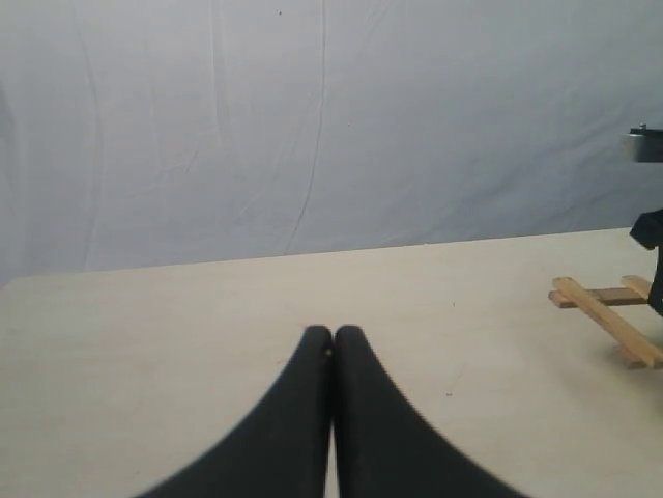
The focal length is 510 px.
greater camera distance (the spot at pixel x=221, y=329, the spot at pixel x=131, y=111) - the spot at pixel x=131, y=111
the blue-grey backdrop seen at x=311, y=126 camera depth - 791 mm
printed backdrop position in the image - no printed backdrop in this image
